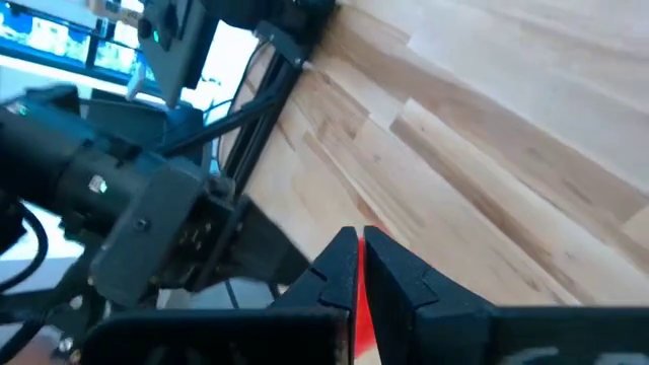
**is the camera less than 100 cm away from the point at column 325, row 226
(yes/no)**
Yes.

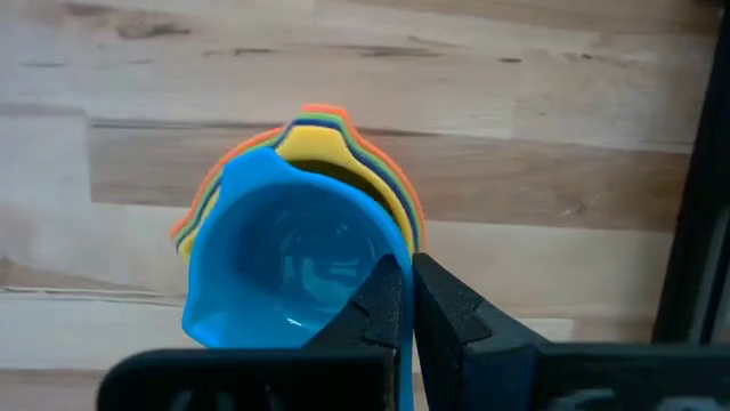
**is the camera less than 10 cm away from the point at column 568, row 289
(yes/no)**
No.

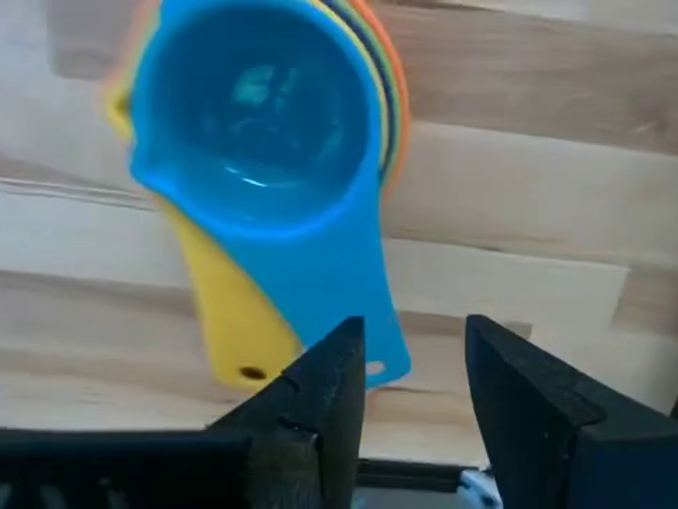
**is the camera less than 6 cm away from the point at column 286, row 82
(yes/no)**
No.

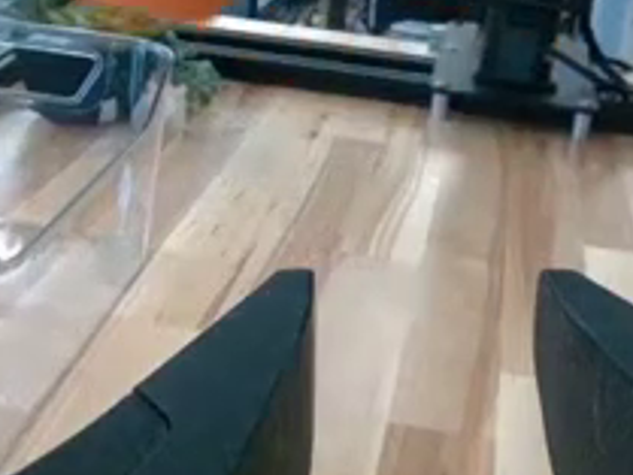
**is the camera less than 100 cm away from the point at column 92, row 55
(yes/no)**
Yes.

